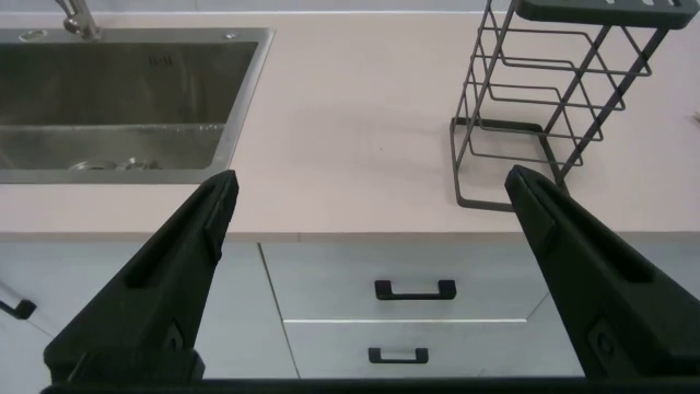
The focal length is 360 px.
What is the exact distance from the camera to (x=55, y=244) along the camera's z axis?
0.412m

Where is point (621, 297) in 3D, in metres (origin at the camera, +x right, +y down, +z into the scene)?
(0.058, 0.021, 0.077)

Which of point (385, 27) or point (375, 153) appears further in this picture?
point (385, 27)

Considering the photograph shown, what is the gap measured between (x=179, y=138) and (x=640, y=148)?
799mm

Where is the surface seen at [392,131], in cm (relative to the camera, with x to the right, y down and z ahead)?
(5.8, -9.3, 48.9)

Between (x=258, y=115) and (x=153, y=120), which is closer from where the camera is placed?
(x=258, y=115)

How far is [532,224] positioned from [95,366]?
0.117 meters

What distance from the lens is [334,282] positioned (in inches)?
18.23

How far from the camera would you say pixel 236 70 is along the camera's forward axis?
0.713 metres

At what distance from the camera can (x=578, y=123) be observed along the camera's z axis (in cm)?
50.4

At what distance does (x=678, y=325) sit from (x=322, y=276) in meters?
0.400

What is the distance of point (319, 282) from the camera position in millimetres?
463

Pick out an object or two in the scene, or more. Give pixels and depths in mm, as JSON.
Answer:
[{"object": "rack", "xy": [548, 93], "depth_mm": 560}]

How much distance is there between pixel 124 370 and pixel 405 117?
1.594ft

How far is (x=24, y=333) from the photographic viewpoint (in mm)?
604

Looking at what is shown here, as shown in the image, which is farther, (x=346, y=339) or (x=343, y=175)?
(x=346, y=339)

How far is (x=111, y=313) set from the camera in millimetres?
73

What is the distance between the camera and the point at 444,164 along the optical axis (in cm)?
44.3
